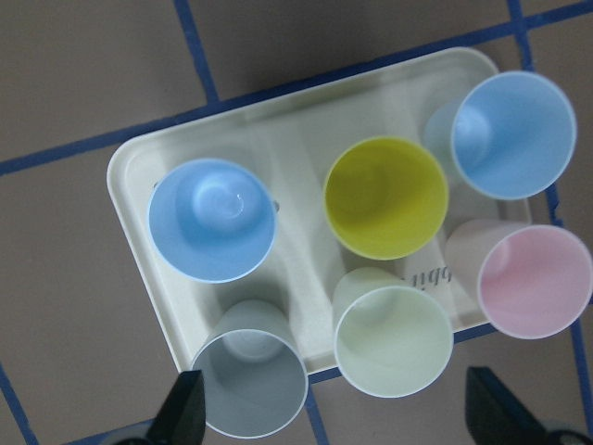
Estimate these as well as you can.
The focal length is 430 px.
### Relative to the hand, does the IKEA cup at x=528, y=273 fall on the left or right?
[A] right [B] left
A

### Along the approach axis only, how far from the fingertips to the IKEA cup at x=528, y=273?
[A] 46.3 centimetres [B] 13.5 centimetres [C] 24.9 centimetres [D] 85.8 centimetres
B

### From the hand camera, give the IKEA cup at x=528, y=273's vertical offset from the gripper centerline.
Up: 0.9 centimetres.

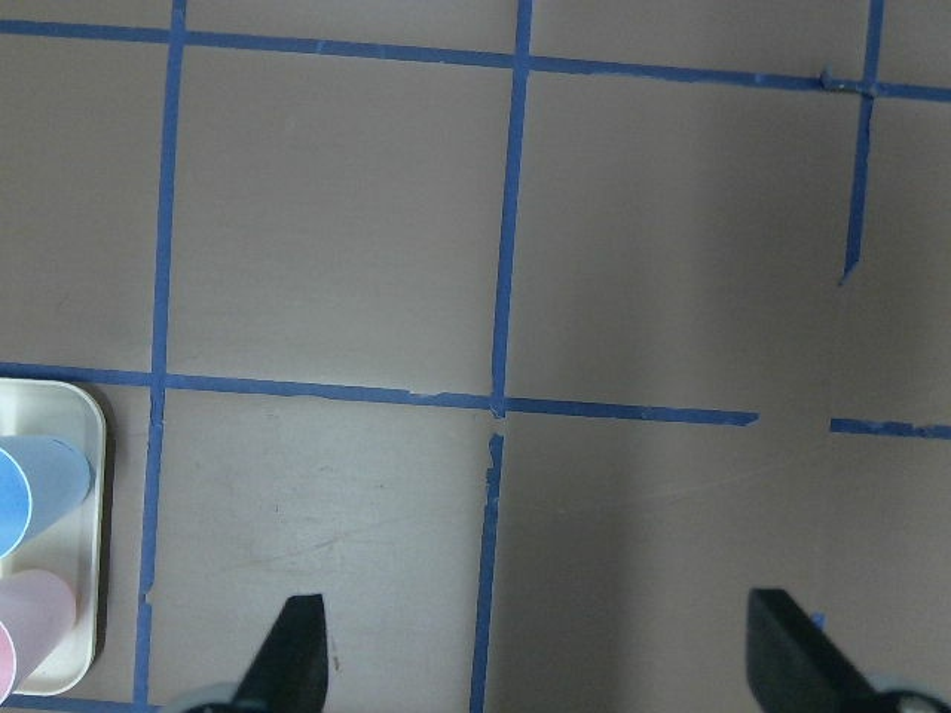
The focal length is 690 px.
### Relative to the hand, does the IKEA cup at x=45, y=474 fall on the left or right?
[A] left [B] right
A

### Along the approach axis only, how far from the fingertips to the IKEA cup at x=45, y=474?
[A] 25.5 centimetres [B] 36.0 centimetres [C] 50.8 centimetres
A

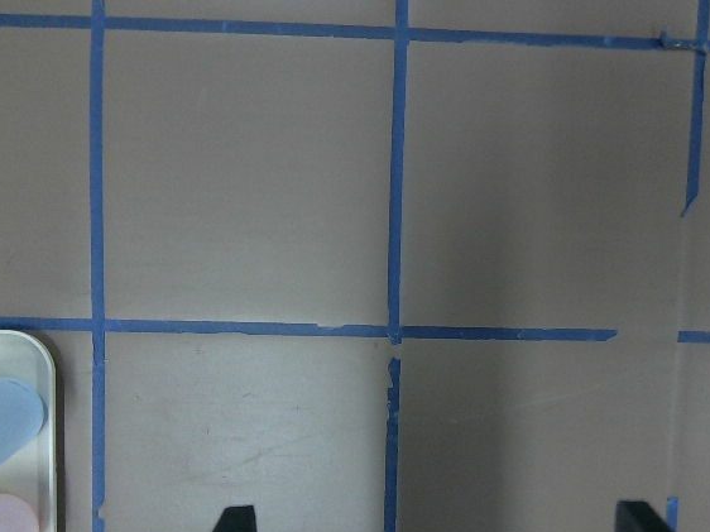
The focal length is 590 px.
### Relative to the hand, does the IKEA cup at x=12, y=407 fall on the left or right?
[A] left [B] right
A

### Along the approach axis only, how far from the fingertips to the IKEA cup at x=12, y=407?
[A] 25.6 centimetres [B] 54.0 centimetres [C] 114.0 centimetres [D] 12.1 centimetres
A

